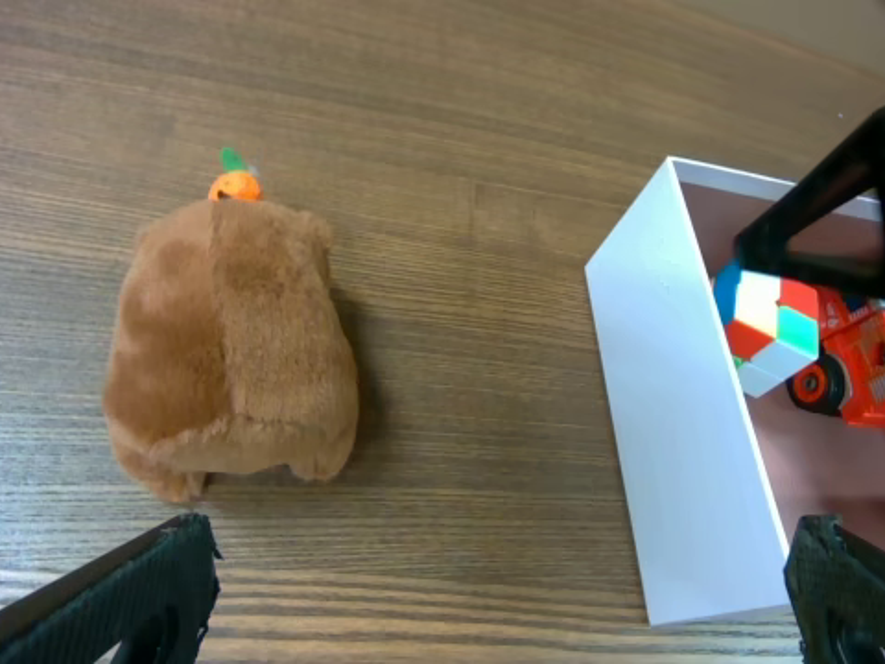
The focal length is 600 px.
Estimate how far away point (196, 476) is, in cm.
21.4
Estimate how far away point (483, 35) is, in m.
0.42
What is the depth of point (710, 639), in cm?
26.3
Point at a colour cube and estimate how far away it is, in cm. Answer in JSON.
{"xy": [767, 305], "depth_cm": 30.4}
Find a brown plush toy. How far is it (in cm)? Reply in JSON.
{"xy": [231, 384], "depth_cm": 17.7}
